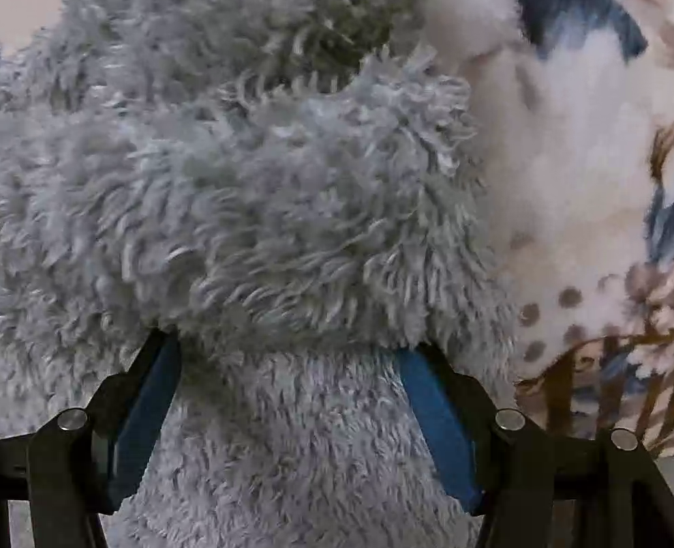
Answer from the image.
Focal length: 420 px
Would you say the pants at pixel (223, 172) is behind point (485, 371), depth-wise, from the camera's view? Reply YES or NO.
NO

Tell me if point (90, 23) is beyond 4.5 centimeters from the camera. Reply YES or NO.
YES

